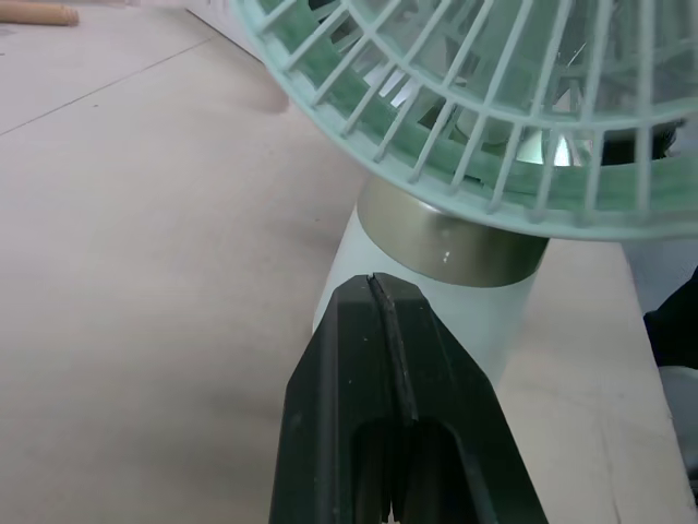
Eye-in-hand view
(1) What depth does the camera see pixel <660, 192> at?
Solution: 3.0 in or so.
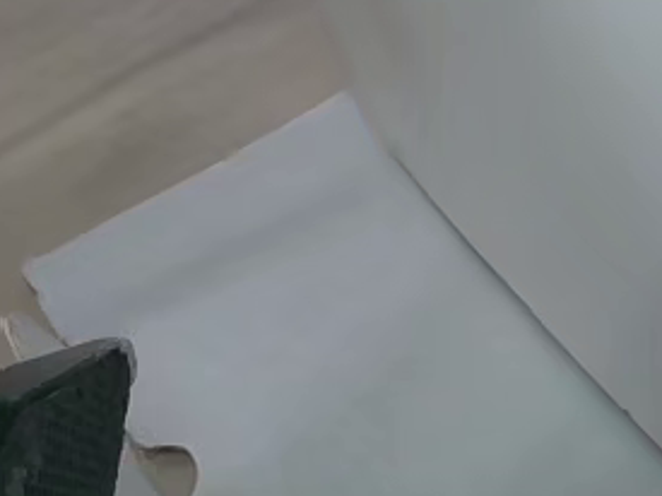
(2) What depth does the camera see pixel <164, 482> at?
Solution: 6.0 in or so.
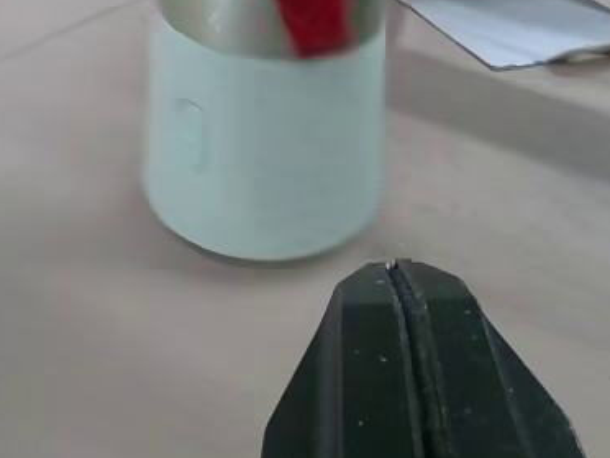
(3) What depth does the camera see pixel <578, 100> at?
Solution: 12.5 in or so.
